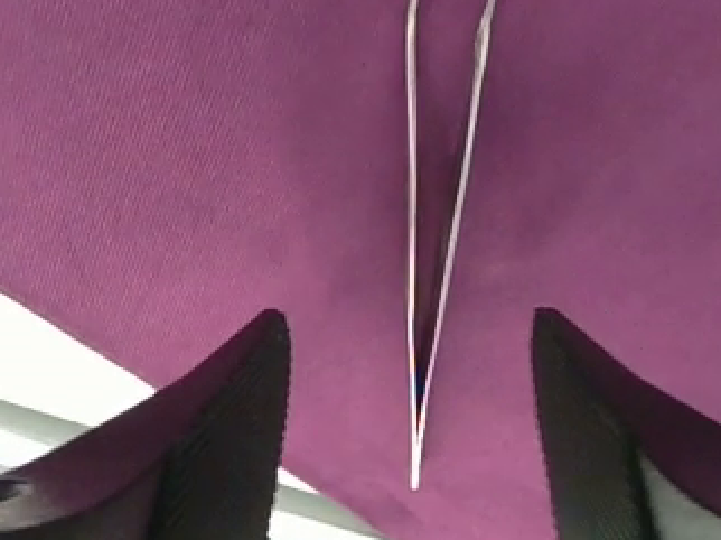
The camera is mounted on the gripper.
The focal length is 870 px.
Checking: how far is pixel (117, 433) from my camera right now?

0.094 metres.

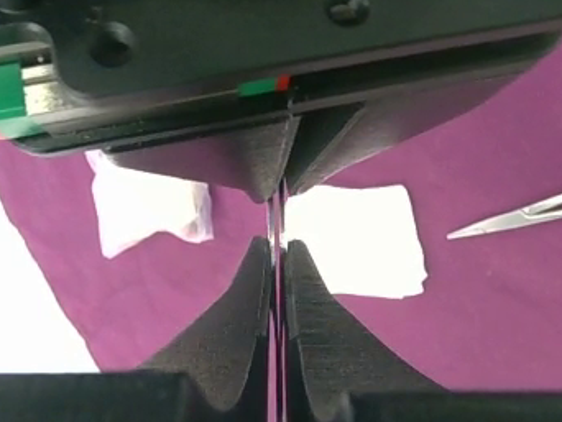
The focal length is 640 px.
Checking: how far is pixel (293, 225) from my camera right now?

0.322 metres.

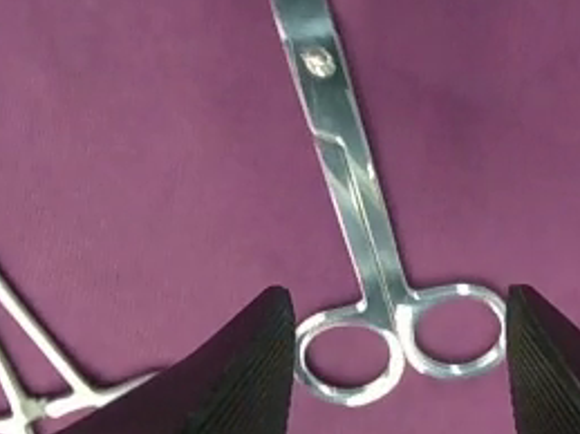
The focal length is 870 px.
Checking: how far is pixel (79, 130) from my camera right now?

0.176 metres.

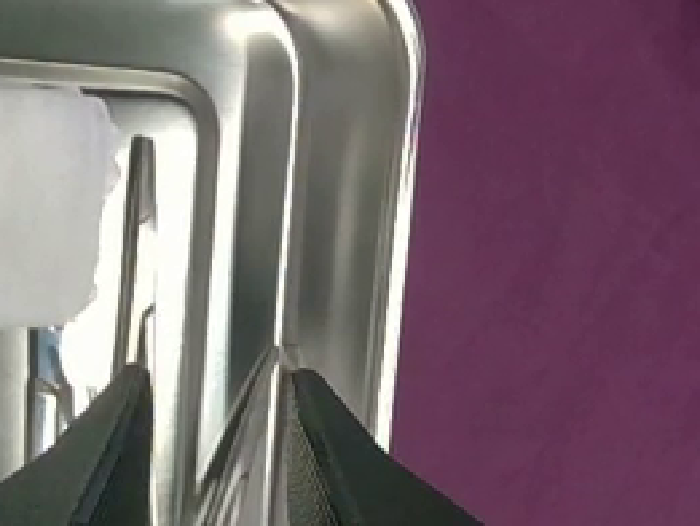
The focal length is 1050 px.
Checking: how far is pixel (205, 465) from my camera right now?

0.287 metres.

